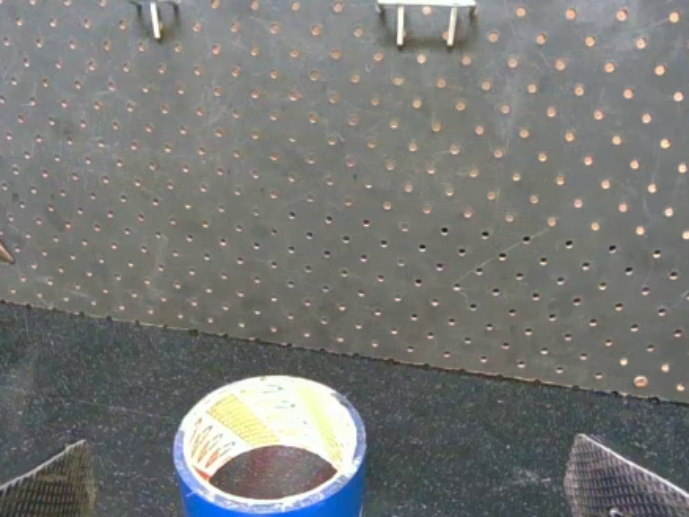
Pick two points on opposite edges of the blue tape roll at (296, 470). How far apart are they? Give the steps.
True size ≈ 8.6 cm
Endpoints: (176, 470), (364, 470)
Size in the image = 364 − 176 = 188 px
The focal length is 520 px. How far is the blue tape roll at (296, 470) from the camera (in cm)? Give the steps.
Distance from the camera = focal length × true size / size in the image = 520 × 8.6 / 188 = 23.8 cm
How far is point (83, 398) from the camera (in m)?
0.340
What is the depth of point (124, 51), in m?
0.334
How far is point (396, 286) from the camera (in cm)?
35.6
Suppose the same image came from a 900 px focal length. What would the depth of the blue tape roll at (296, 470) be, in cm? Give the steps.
Distance from the camera = focal length × true size / size in the image = 900 × 8.6 / 188 = 41.2 cm
